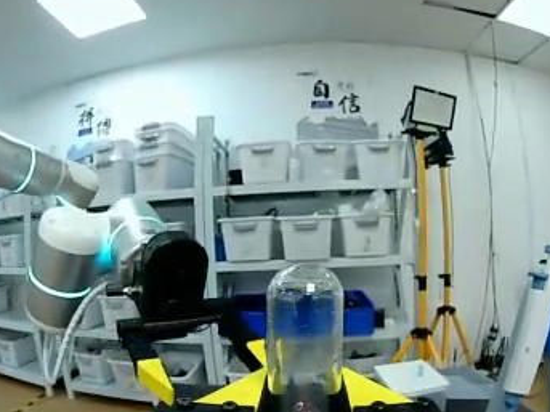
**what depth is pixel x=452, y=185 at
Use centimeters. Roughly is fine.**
Estimated at 228cm.

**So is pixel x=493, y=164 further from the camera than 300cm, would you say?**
no

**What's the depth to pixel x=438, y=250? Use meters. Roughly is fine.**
It's roughly 2.18m from the lens.

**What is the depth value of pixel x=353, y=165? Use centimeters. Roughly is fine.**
I'd estimate 192cm.

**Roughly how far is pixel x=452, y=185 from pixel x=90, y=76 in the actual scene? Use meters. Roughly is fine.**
That's roughly 3.24m.

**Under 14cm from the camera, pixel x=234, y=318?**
no

